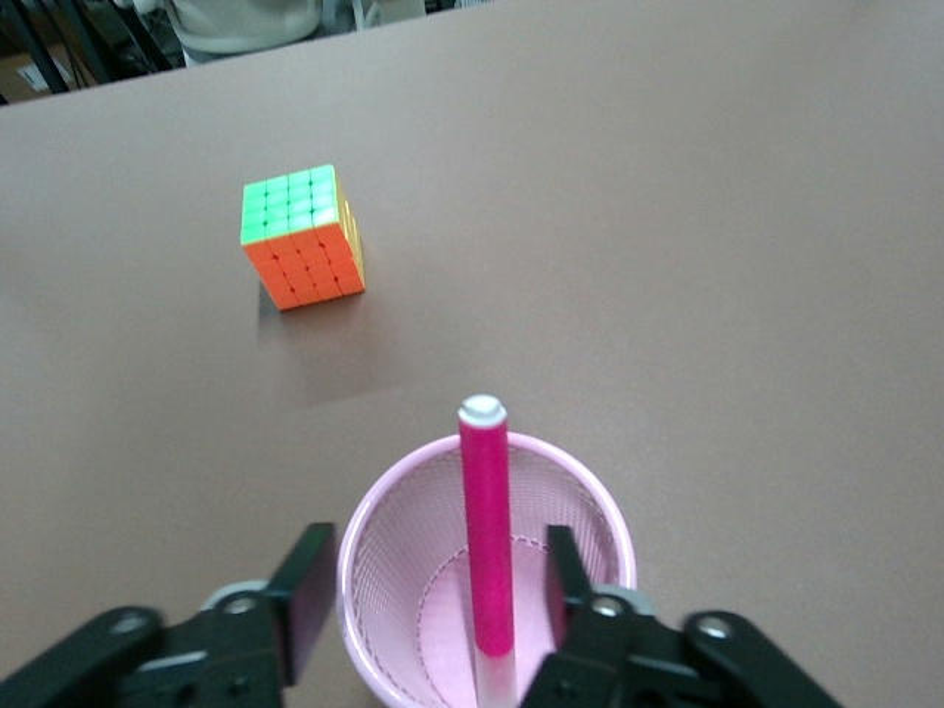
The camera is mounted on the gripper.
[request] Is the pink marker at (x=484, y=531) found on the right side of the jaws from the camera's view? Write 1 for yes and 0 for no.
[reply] 1
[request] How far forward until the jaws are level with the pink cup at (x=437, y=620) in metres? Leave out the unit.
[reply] 0.077
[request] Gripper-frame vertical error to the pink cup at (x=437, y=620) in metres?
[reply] down by 0.057
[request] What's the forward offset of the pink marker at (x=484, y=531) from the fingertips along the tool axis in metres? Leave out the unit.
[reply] 0.027
